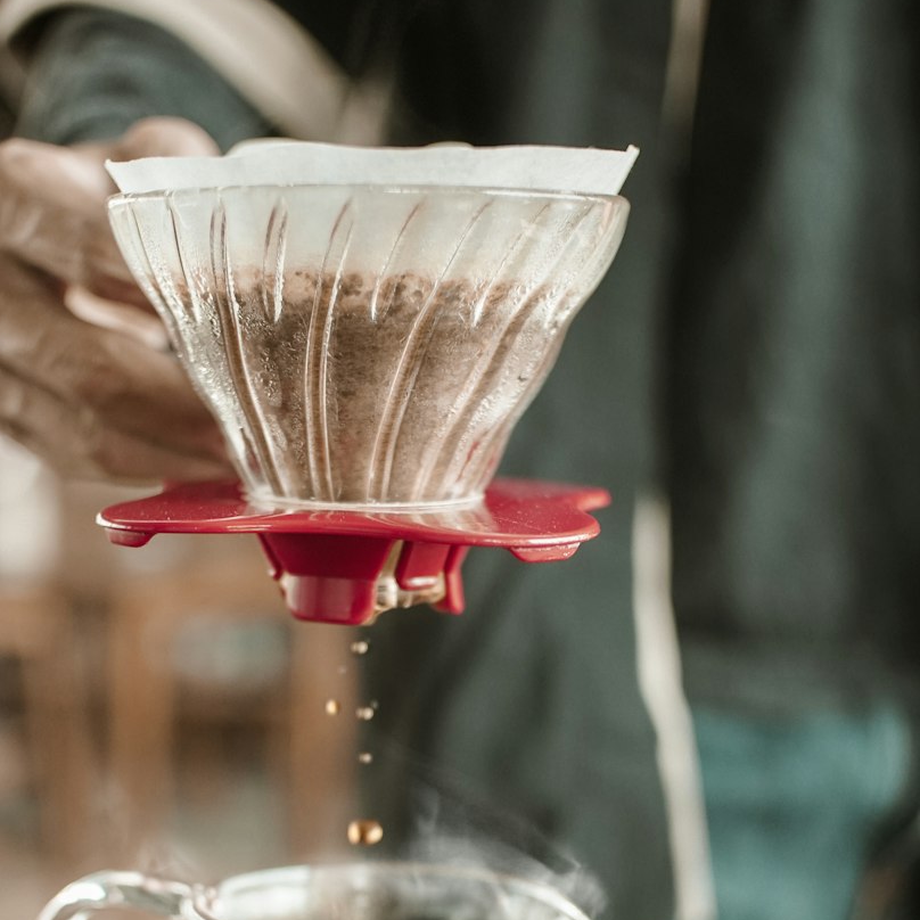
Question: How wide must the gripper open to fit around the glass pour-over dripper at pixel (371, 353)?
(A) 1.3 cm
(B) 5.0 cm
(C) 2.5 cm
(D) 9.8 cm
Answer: D

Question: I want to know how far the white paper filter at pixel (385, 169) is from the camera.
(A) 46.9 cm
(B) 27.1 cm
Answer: A

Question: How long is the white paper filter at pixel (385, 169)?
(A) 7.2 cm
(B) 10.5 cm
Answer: B

